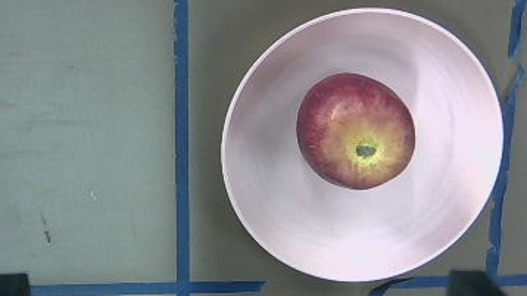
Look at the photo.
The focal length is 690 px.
[request] Would a negative result for the width of the apple near (354, 122) minus the width of the bowl near (327, 230) indicate a calculation mistake?
[reply] No.
[request] On a crowded shelf, which would be harder to squeeze into a gap, the bowl near (327, 230) or the apple near (354, 122)?
[reply] The bowl.
[request] Which side border of the image, right or left, has more space between it and the apple near (354, 122)?
[reply] Left.
